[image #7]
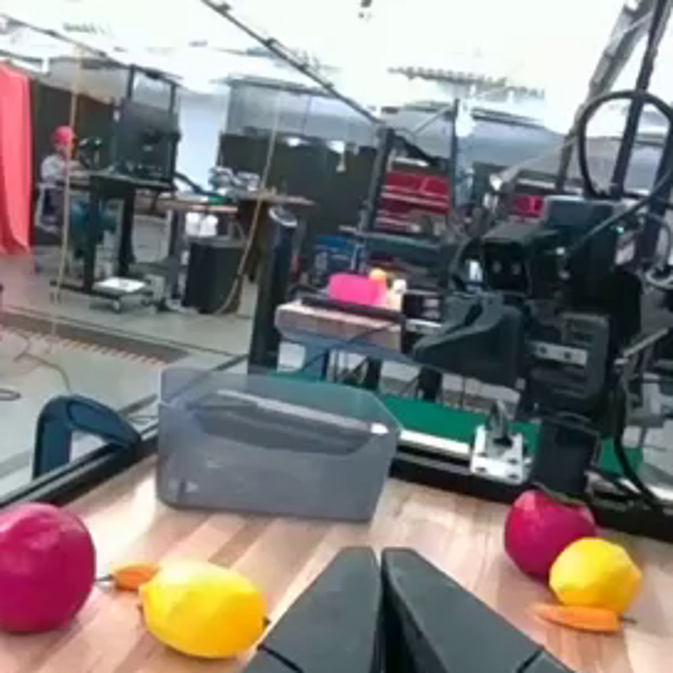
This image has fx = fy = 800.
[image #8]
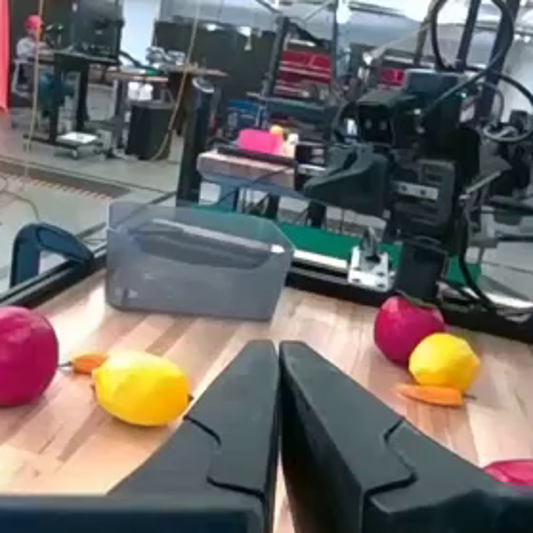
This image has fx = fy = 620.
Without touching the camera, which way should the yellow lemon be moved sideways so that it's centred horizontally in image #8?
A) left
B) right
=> B)
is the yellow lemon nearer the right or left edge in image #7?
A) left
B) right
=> A)
